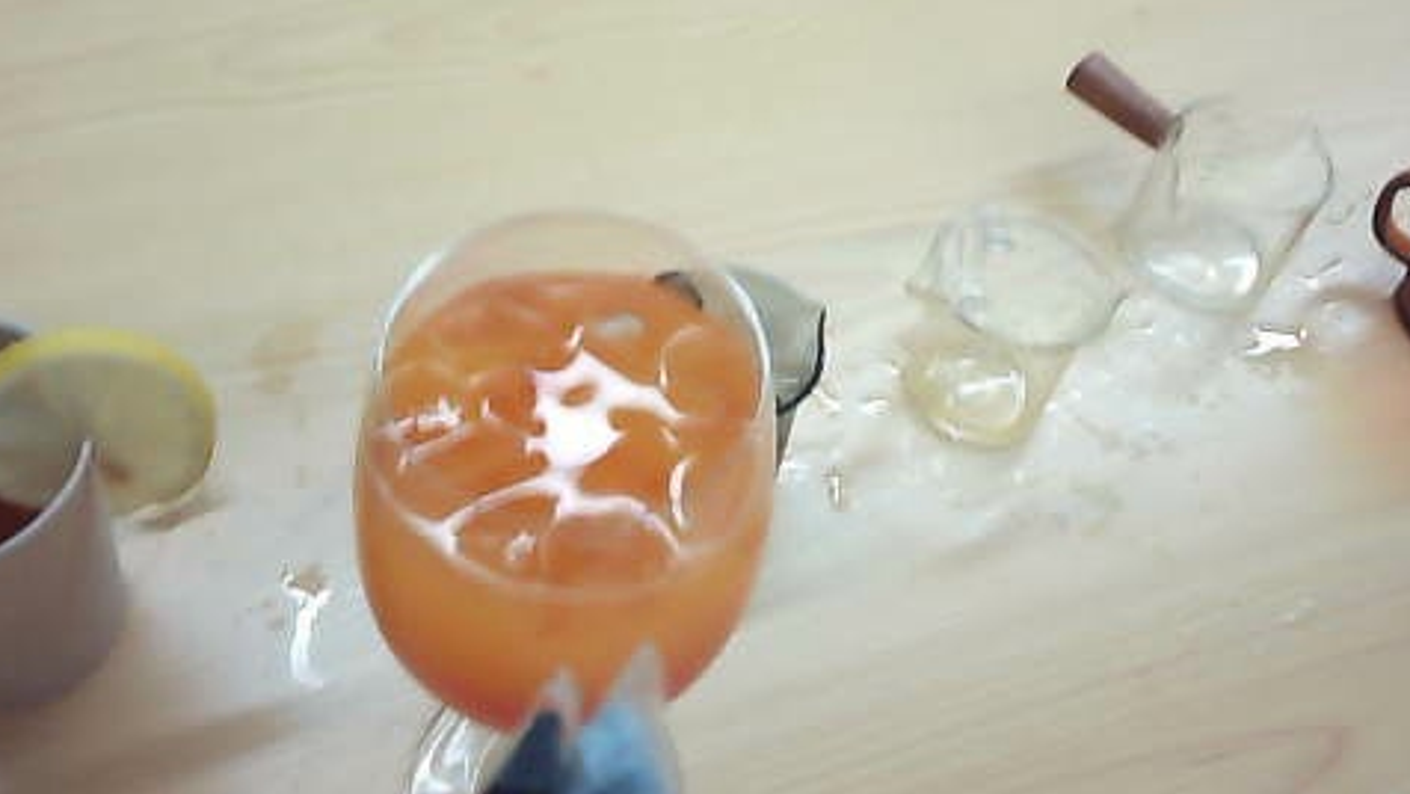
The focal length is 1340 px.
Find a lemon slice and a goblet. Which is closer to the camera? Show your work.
Lemon slice: at (84, 416), depth ≈ 32.0 cm
Goblet: at (567, 466), depth ≈ 22.8 cm
Compare the depths: 22.8 < 32.0
Answer: goblet
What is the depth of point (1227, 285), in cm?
52.0
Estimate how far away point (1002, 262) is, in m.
0.470
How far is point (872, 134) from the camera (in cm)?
55.6
